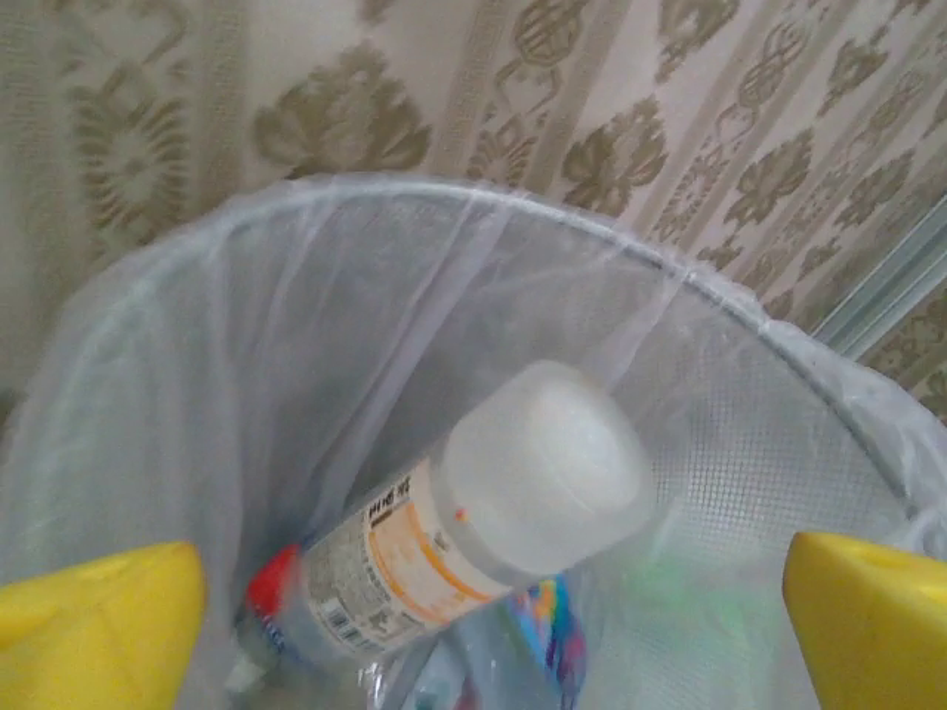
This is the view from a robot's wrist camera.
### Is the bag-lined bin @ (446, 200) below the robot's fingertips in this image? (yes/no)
No.

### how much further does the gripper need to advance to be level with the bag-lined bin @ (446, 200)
6.8 in from the fingertips.

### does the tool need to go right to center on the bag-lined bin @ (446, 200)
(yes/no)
no

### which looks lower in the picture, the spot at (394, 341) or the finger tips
In the picture, the finger tips appear lower than the spot at (394, 341).

